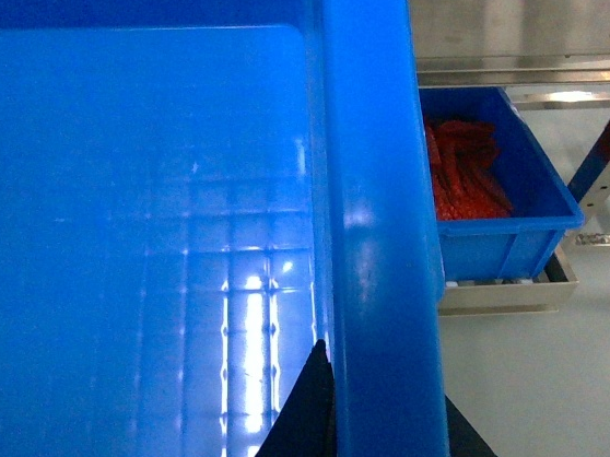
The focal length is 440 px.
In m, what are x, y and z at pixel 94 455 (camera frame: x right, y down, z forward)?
(-0.097, 0.105, 0.201)

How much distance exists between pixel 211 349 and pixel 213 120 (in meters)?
0.129

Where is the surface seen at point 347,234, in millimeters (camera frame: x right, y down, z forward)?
(7, 1, 72)

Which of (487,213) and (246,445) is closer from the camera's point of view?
(246,445)

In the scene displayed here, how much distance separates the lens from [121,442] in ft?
0.666

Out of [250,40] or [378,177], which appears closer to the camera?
[378,177]

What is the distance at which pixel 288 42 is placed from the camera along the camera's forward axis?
27.0cm

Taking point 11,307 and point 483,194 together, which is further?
point 483,194

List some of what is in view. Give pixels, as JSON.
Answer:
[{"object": "steel shelf", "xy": [515, 296]}]

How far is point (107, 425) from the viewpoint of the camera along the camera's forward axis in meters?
0.206

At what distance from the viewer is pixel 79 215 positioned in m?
0.243

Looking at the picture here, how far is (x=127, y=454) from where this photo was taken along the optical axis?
201 mm

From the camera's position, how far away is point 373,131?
0.250 feet

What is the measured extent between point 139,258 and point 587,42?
0.457 metres

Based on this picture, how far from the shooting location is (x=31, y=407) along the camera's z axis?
8.27 inches

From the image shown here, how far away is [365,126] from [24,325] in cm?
22.2

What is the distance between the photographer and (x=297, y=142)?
0.826 feet

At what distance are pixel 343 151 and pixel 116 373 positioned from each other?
0.190 m
